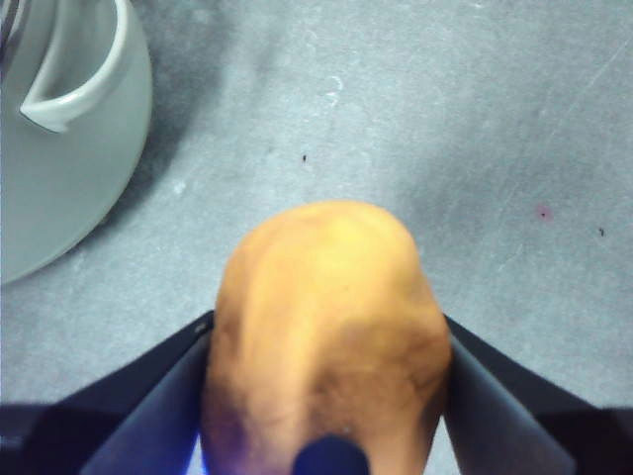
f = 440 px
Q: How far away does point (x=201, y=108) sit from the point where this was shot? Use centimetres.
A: Roughly 31.1 centimetres
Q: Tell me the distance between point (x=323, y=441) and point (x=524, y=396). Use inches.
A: Roughly 1.5 inches
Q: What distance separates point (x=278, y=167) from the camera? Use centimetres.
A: Roughly 30.2 centimetres
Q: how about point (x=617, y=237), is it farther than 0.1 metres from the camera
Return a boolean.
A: True
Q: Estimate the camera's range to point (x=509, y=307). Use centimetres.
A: Roughly 27.9 centimetres
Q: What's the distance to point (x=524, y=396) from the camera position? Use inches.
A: Roughly 3.3 inches
